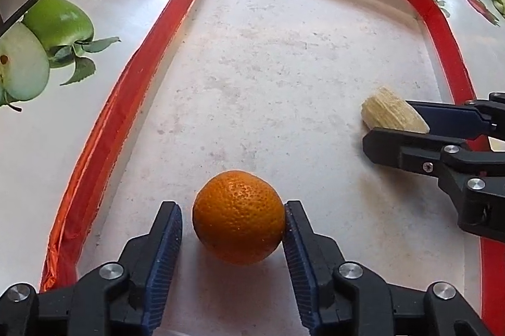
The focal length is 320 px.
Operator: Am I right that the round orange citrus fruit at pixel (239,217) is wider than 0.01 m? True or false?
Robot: True.
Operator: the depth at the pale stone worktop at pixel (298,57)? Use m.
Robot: Approximately 0.198 m.
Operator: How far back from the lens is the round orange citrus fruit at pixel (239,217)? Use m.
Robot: Approximately 0.105 m.
